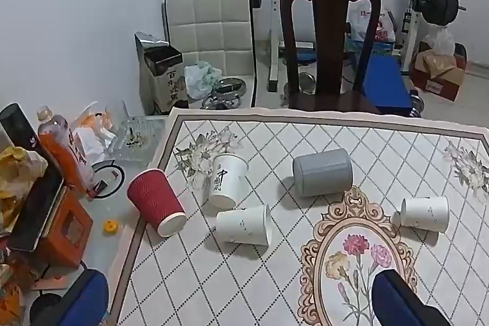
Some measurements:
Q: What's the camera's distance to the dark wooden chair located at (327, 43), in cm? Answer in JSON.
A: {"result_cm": 123.0}
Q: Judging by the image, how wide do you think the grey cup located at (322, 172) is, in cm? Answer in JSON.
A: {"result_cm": 11.3}
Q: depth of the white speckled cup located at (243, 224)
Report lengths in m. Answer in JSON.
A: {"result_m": 0.536}
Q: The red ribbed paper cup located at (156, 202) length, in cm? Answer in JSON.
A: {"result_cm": 12.9}
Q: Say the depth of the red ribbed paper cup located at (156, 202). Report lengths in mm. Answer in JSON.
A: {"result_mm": 570}
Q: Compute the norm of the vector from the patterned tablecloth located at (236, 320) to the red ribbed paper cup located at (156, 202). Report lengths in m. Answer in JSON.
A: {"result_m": 0.251}
